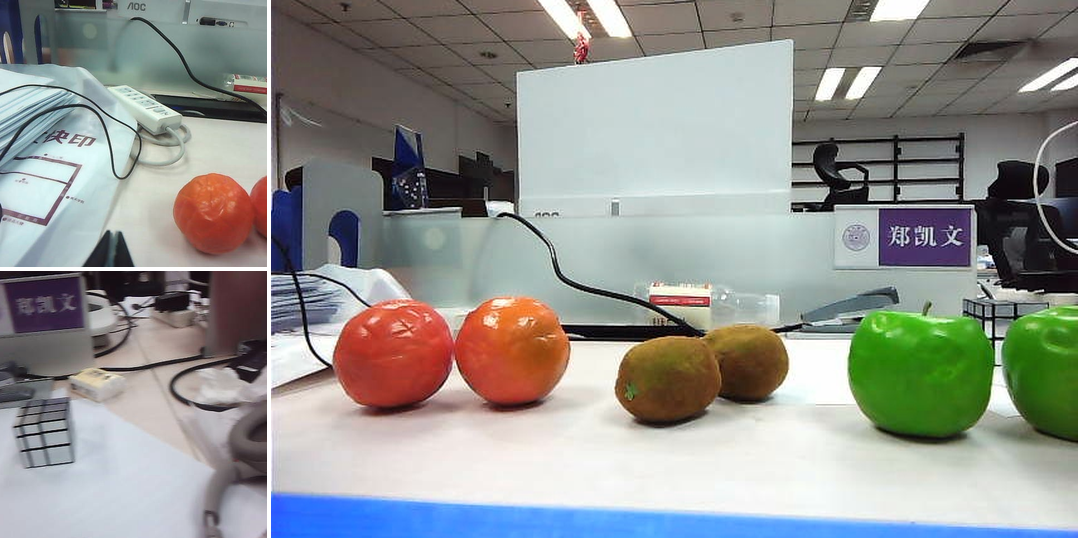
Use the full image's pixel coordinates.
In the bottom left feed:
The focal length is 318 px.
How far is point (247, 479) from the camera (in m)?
0.314
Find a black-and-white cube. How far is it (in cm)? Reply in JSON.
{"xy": [45, 433], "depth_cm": 34.4}
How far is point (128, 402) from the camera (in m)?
0.483
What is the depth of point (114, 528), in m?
0.281
